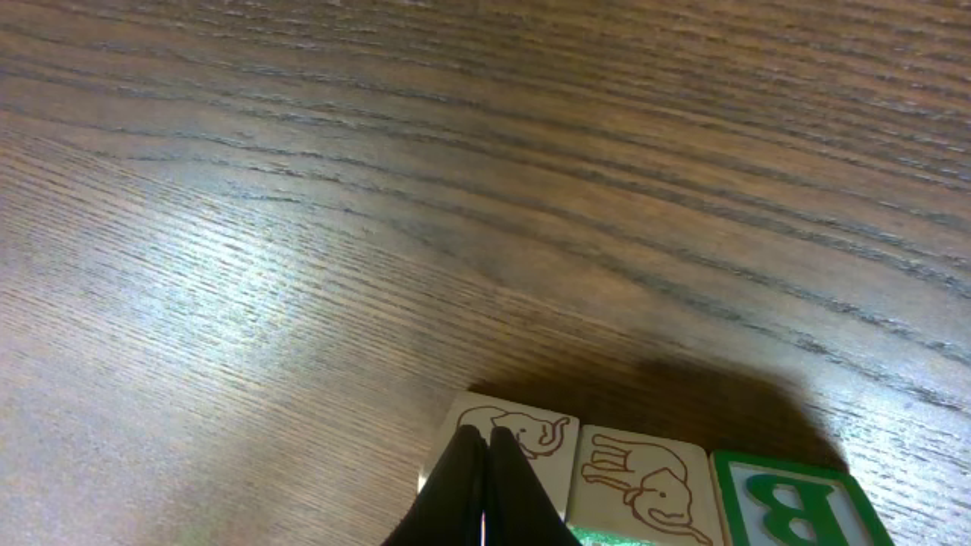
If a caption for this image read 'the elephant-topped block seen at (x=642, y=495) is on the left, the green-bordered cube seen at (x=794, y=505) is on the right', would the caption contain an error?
No
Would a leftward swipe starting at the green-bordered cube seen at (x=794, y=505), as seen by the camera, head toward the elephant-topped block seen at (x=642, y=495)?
Yes
